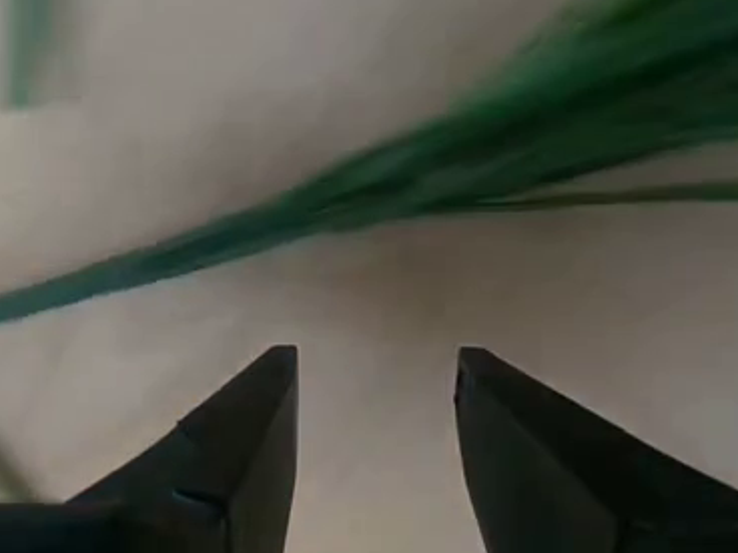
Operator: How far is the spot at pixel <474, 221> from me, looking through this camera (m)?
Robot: Depth: 0.111m.
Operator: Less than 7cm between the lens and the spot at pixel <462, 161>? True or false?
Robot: false
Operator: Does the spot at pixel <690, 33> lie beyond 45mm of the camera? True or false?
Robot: true
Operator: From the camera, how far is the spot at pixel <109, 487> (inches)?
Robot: Somewhere near 2.3in.
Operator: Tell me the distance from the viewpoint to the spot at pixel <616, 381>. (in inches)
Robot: The camera is 4.6in from the spot at pixel <616, 381>.
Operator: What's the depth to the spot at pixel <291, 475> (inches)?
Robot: Around 3.7in.
